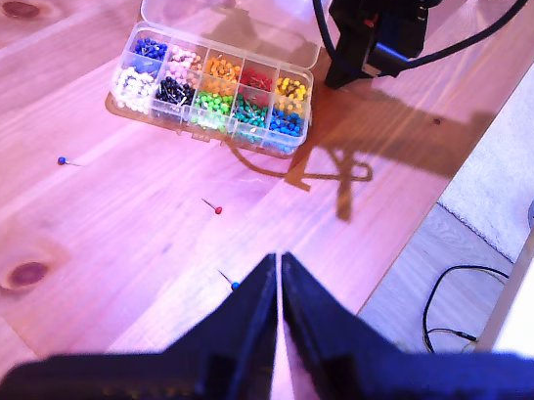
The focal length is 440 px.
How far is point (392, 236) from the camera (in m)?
0.28
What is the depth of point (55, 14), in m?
0.30
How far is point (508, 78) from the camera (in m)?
0.40
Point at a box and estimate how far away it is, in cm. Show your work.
Pixel: (228, 30)
Opposite edges: (141, 22), (310, 67)
Apparent span = sqrt((310 - 141)^2 + (67 - 22)^2) = 175 px
True span ≈ 12.7 cm
Depth = focal length * true span / apparent span = 440 * 12.7 / 175 = 31.9 cm
